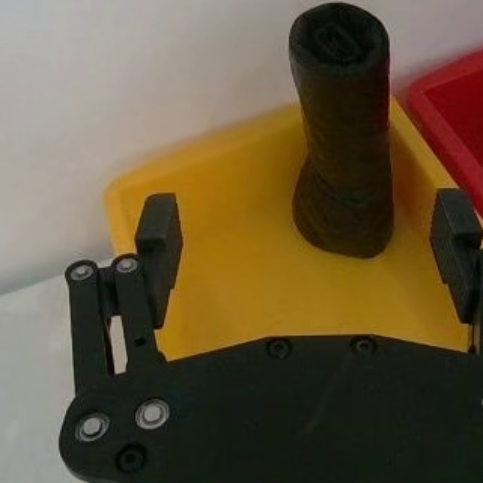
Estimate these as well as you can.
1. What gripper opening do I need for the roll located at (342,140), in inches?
1.6
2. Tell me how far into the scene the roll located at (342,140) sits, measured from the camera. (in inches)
10.9
